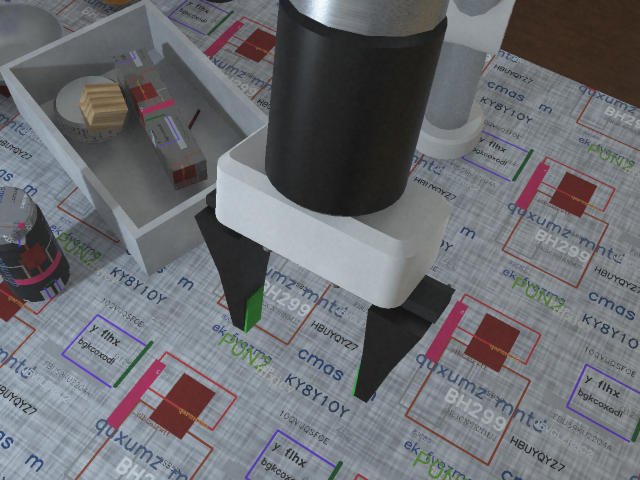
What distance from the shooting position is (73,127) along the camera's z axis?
0.85 m

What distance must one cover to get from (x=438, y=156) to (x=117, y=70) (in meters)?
0.40

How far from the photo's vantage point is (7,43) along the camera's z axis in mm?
959

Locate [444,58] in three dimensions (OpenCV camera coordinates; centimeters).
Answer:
(13.3, -19.4, 77.6)

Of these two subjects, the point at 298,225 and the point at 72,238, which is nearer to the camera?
the point at 298,225

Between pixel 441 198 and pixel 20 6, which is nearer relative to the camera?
pixel 441 198

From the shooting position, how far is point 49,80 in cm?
88.6

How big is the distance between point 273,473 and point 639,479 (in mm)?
342

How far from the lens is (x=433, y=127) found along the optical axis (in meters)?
0.86

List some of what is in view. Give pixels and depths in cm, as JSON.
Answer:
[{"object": "box", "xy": [160, 119], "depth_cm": 82.7}]

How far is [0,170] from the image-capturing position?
85.1 cm

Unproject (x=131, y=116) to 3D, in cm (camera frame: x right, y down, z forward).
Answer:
(-23.4, -15.3, 89.7)

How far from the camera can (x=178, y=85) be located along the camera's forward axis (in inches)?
36.52

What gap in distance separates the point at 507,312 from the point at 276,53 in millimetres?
578

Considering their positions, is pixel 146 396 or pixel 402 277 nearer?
pixel 402 277

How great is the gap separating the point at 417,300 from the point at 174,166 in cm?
54.8

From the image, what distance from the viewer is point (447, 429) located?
2.288 ft

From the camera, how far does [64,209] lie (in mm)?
824
